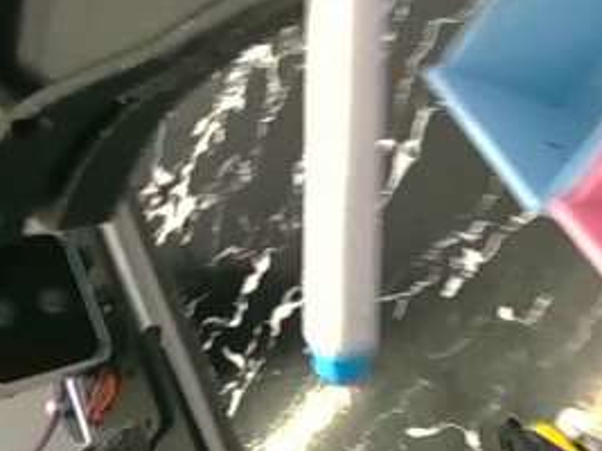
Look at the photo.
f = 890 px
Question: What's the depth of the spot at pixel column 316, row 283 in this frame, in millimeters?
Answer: approx. 159 millimeters

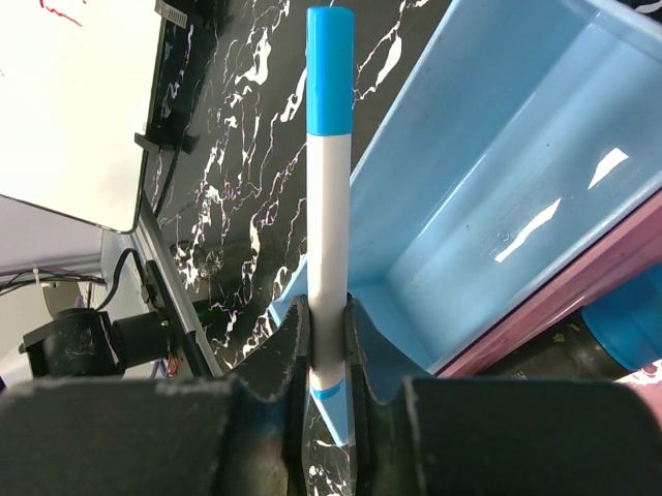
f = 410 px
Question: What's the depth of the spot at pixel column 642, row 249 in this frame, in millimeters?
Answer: approx. 130 millimeters

